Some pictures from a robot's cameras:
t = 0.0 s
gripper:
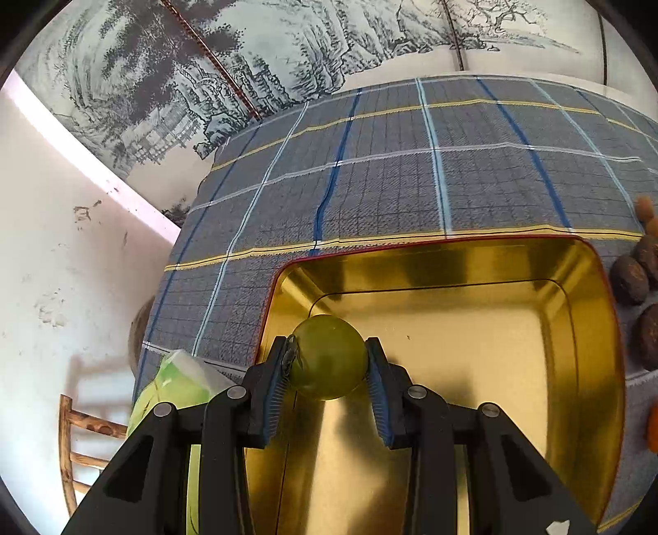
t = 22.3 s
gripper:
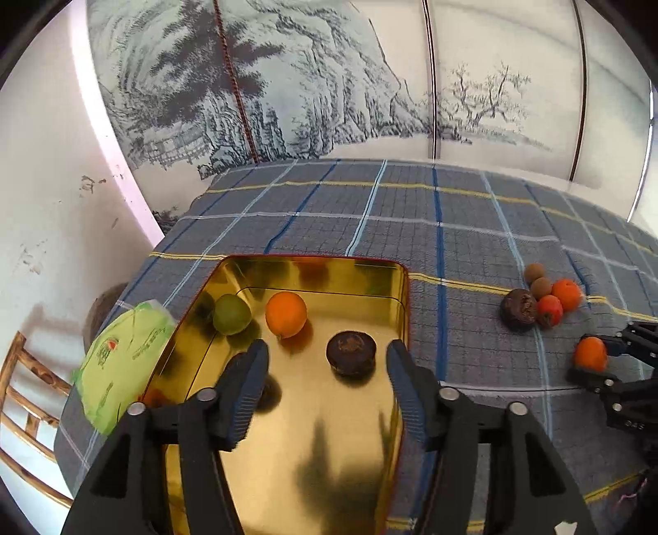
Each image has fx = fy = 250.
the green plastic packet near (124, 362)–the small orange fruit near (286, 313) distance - 15.0 centimetres
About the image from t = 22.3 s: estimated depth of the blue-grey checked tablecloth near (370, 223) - 32.7 centimetres
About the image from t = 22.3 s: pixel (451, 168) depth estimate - 43.7 centimetres
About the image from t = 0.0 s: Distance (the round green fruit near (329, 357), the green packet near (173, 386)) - 10.2 centimetres
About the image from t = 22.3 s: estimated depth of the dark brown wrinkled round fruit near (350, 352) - 17.6 centimetres
